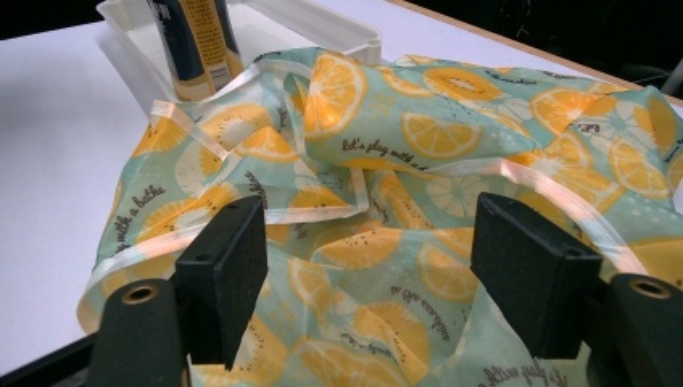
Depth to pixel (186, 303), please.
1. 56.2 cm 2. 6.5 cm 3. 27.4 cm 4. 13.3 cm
2
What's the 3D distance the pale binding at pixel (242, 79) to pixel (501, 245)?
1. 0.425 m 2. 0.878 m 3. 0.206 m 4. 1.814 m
3
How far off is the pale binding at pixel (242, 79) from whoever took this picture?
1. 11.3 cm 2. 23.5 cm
2
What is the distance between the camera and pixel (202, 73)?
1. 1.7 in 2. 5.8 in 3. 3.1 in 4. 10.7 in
4
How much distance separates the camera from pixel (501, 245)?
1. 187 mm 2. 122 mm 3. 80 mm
3
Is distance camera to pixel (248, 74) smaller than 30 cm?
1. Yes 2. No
1
